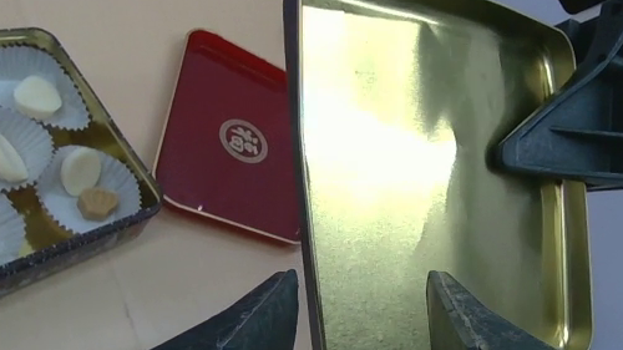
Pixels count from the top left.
<question>Nudging the small tan chocolate @ (96, 202) so it sits nearer the image's vertical centre line means moving it which way, right or left?
a: right
b: left</question>
<answer>a</answer>
<question>In the camera image, which side of the cream-white chocolate @ (80, 171), right or left, is the one nearer the gripper?
a: right
b: left</question>
<answer>a</answer>
